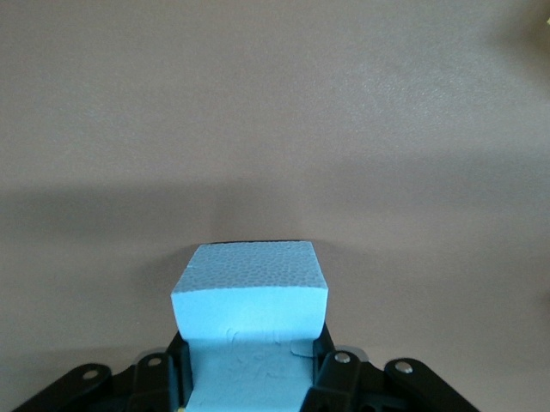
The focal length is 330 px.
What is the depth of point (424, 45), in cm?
17.3
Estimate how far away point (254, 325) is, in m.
0.125
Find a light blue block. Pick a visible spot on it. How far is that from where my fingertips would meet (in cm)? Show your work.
Where the fingertips would meet: pixel (255, 328), depth: about 16.4 cm
Light blue block: pixel (249, 299), depth: about 12.2 cm
Forward = object depth - fingertip depth = 12.2 - 16.4 = -4.2 cm
Right of the fingertips: about 0.1 cm
Down from the fingertips: about -2.6 cm
Distance = sqrt(forward^2 + right^2 + down^2) = sqrt((-4.2)^2 + 0.1^2 + (-2.6)^2) = 4.9 cm
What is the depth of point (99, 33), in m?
0.169
